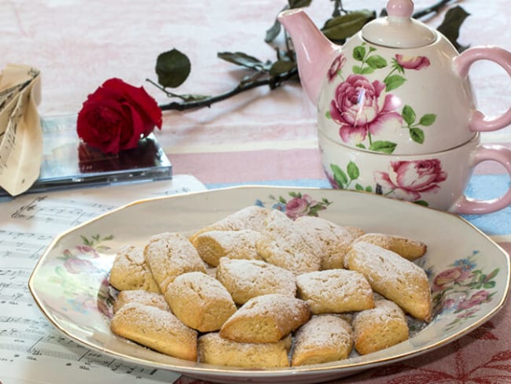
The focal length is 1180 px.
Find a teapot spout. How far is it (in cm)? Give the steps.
Position in the image: (309, 50)
Endpoints: (296, 9), (317, 104)
Size in pixels = sqrt((317 - 296)^2 + (104 - 9)^2) = 97 px
Real size: about 7.7 cm
Distance from the camera = focal length * real size / size in pixels = 1180 * 7.7 / 97 = 93.7 cm
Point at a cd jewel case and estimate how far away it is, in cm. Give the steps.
Position in the image: (91, 160)
Endpoints: (44, 154), (171, 167)
Size in pixels = sqrt((171 - 44)^2 + (167 - 154)^2) = 128 px
Real size: about 11.3 cm
Distance from the camera = focal length * real size / size in pixels = 1180 * 11.3 / 128 = 104.2 cm
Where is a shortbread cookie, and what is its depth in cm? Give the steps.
Position in the image: (243, 352)
Endpoints: (197, 348), (287, 356)
Size in pixels = sqrt((287 - 197)^2 + (356 - 348)^2) = 90 px
Real size: about 5.5 cm
Distance from the camera = focal length * real size / size in pixels = 1180 * 5.5 / 90 = 72.1 cm
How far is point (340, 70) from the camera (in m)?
0.903
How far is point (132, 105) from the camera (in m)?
1.046
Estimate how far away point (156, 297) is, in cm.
78.1
